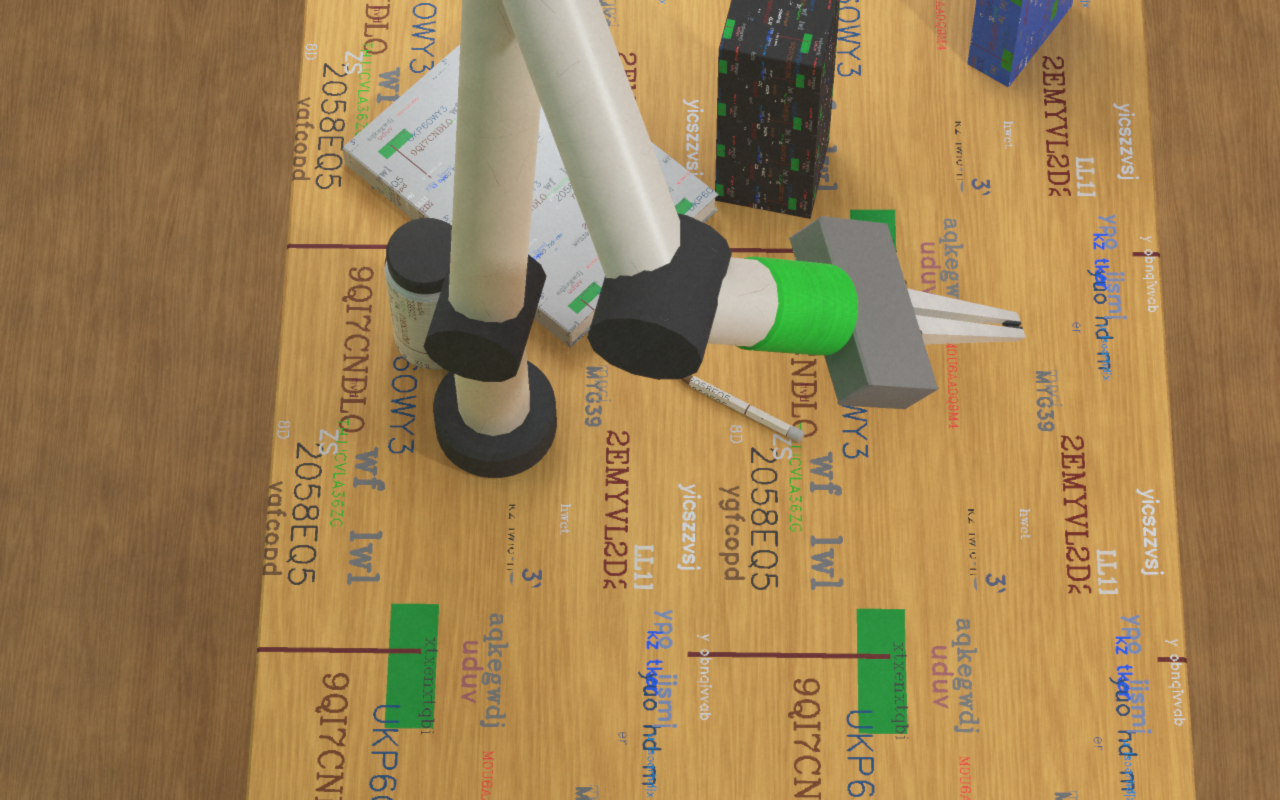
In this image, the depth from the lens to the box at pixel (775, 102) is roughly 2.41m.
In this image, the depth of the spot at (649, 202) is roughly 1.90m.
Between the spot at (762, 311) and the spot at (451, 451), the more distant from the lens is the spot at (451, 451).
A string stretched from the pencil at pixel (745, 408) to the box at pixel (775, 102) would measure 0.22m.
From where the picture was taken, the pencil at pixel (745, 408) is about 2.45m away.
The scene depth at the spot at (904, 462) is 2.44m.
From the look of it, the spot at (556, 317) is 2.47m from the camera.
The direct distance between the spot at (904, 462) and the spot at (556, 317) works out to 0.27m.
